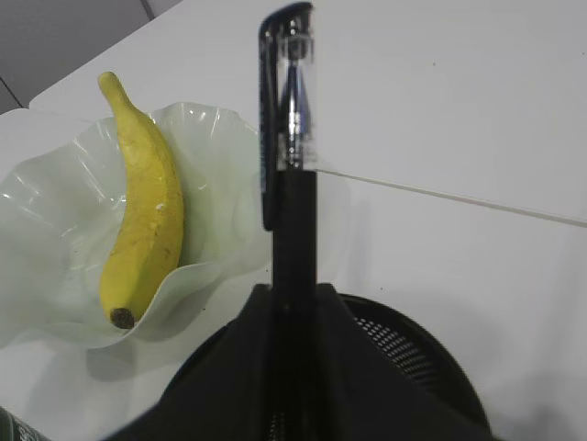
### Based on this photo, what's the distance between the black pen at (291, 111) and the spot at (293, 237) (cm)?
3 centimeters.

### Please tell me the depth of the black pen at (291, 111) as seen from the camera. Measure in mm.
105 millimeters.

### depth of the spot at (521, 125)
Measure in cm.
33 centimeters.

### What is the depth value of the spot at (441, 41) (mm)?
447 millimeters.

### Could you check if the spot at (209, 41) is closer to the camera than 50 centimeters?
No.

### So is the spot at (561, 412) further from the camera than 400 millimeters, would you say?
No.

